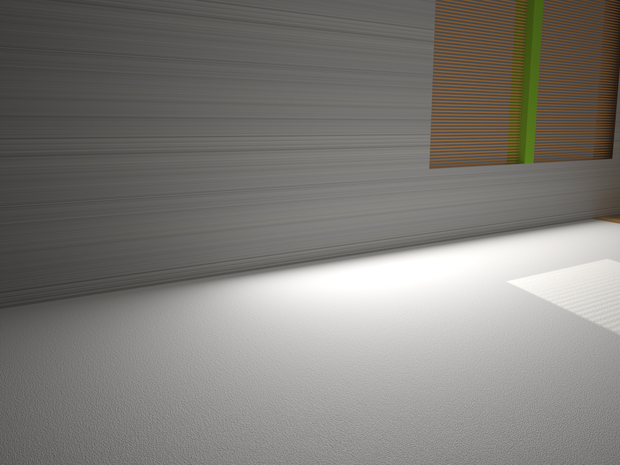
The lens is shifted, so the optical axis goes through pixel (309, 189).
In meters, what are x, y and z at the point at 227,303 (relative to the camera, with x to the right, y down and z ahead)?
(-0.48, 0.67, 3.16)

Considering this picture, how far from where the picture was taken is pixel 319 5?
12.7ft

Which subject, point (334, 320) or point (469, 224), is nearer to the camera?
point (334, 320)

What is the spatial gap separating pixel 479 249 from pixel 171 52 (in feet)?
9.59

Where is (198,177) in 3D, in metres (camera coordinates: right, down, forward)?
(-0.74, -0.08, 3.56)

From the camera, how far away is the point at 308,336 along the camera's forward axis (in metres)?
2.70

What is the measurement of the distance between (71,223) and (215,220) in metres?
0.91

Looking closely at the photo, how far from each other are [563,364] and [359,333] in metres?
0.95

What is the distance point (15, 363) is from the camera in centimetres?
237

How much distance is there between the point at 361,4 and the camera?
4.07m

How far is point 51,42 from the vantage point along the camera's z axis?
3021mm

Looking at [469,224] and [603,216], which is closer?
[469,224]

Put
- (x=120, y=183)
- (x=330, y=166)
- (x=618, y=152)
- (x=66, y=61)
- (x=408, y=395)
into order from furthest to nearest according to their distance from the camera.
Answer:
(x=618, y=152) > (x=330, y=166) > (x=120, y=183) > (x=66, y=61) > (x=408, y=395)

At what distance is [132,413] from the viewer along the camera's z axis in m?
1.98

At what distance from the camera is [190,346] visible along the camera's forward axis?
257cm

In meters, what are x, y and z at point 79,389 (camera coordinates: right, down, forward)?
(-0.93, 0.80, 2.15)

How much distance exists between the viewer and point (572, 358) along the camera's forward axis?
248 centimetres

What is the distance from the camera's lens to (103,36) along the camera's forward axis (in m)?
3.16

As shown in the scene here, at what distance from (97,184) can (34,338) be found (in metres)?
0.97

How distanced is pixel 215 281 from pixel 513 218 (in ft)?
10.4

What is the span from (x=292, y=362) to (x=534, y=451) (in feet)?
3.41

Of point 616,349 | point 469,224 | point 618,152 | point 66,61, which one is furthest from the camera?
point 618,152

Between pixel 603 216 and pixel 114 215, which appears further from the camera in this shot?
pixel 603 216
